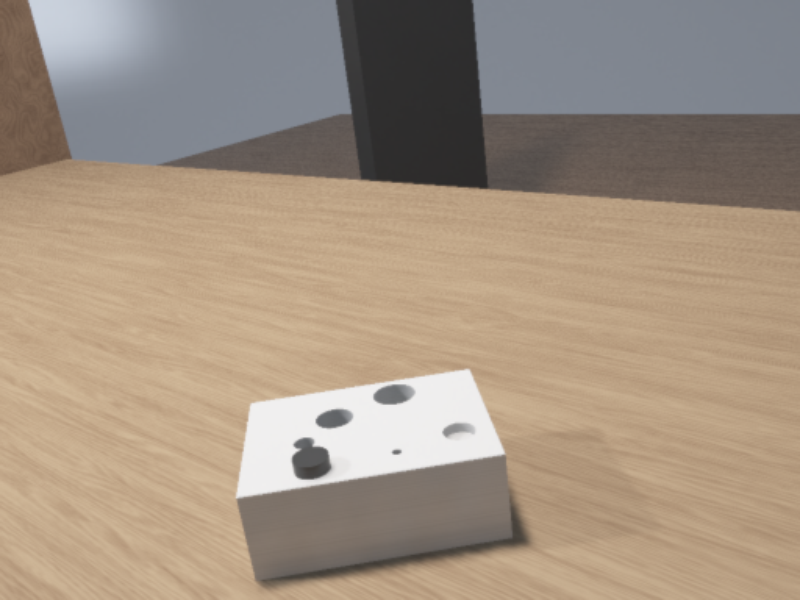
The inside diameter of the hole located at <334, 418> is 2 centimetres.
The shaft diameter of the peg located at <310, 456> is 2 centimetres.
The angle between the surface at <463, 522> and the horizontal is 90 degrees.
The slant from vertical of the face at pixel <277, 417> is 90 degrees.
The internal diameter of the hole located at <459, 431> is 2 centimetres.
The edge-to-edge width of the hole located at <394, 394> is 3 centimetres.
